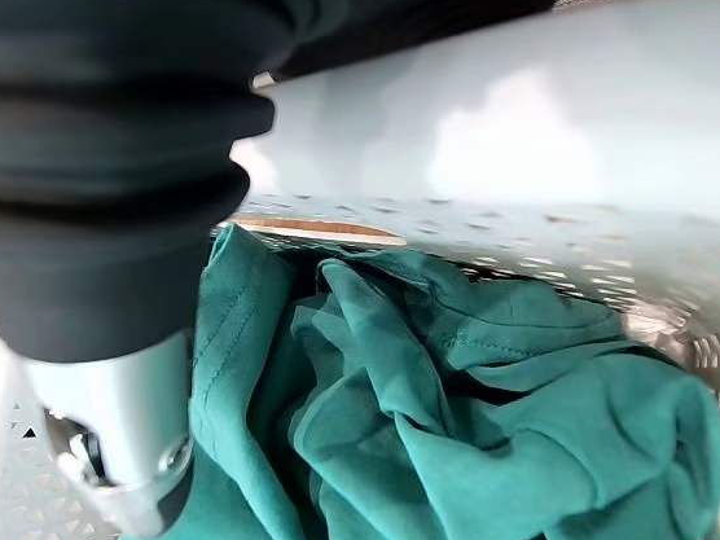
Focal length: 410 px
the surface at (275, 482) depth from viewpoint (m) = 0.126
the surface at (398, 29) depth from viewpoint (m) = 0.068
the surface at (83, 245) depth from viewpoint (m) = 0.048
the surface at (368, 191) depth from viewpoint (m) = 0.078
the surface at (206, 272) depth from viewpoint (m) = 0.144
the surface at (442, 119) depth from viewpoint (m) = 0.066
